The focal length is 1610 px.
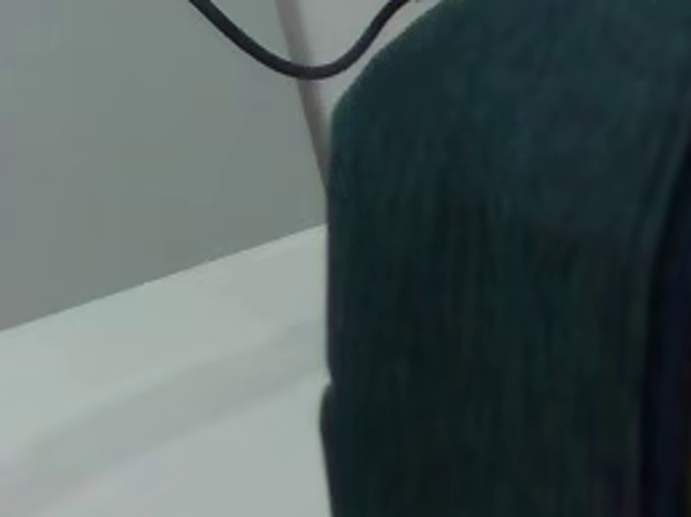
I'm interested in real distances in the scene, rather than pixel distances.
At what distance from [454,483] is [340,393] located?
1.8 centimetres

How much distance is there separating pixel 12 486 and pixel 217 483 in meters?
0.085

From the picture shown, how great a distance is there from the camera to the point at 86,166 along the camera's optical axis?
1.515 meters

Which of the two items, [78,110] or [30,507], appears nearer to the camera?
[30,507]

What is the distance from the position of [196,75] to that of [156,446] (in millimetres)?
956

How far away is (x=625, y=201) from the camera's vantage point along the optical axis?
0.562ft

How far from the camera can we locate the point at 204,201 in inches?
60.94

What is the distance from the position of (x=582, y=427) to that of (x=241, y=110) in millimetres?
1365

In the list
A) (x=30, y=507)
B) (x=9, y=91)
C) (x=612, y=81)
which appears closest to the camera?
(x=612, y=81)

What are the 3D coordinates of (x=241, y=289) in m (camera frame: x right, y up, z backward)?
(-0.049, -0.015, -0.759)

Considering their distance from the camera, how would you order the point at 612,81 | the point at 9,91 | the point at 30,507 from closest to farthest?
1. the point at 612,81
2. the point at 30,507
3. the point at 9,91

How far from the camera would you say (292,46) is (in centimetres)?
153.1

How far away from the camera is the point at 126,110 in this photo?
4.950 feet

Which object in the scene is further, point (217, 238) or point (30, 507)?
point (217, 238)

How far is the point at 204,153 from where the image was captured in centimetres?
153.5

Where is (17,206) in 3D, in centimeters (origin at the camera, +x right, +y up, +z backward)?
(-31.1, 4.9, -151.1)

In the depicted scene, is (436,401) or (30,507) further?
(30,507)

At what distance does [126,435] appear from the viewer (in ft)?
1.997

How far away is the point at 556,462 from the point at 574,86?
0.137 feet

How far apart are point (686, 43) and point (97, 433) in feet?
1.541

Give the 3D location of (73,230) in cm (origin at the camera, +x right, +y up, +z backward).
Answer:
(-26.0, 2.7, -152.9)

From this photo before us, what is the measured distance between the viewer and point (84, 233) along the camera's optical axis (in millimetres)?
1532

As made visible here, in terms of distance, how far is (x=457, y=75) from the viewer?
0.617 feet
